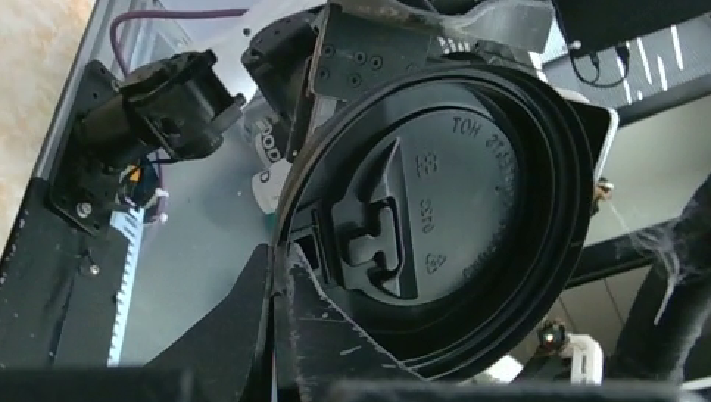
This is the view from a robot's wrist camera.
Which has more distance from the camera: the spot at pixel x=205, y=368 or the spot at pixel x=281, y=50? spot at pixel x=281, y=50
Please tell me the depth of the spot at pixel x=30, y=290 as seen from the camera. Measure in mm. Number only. 460
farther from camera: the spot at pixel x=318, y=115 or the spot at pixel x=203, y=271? spot at pixel x=203, y=271
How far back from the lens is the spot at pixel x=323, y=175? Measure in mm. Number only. 157
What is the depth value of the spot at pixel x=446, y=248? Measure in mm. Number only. 179
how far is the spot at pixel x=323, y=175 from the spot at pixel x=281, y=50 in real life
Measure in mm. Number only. 262
